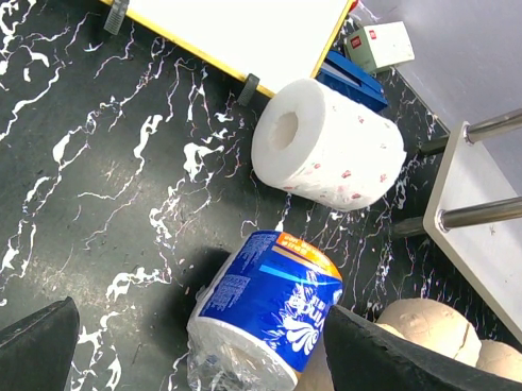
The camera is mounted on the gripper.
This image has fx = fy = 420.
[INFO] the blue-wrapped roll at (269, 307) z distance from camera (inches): 12.8
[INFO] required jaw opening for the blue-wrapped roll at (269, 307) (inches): 4.0
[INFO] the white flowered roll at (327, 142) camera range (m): 0.375
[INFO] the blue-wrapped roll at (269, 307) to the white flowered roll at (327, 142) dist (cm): 16.3
